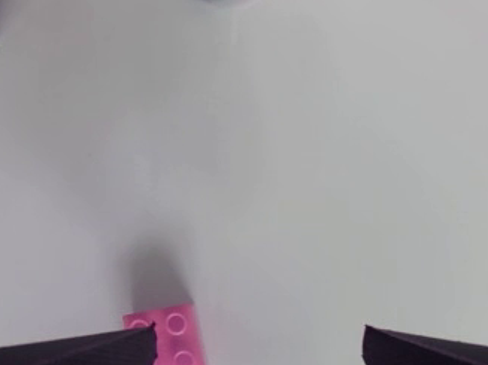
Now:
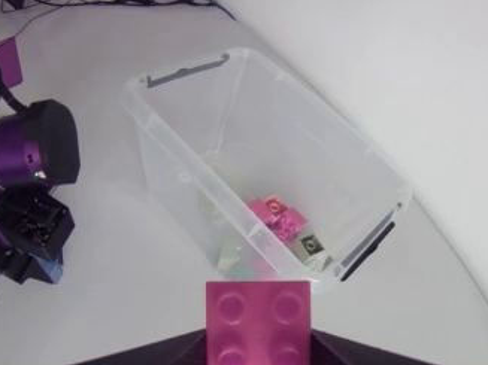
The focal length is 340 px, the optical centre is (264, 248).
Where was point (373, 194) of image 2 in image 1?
out of view
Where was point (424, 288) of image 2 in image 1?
[479, 16]
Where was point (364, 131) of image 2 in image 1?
out of view
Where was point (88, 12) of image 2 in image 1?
out of view
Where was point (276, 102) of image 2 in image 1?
out of view
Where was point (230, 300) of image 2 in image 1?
moved
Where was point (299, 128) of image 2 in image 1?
out of view
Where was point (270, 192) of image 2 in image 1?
out of view
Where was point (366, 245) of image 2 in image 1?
out of view
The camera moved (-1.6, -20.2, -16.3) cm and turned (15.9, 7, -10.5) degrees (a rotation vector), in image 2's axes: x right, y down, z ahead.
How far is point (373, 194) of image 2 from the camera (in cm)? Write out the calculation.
In image 1: out of view, so can't triangulate
Estimated depth ≈ 37.4 cm
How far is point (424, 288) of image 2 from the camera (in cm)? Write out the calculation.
In image 1: (479, 16)
Lens distortion: too large to triangulate
Estimated depth ≈ 51.3 cm
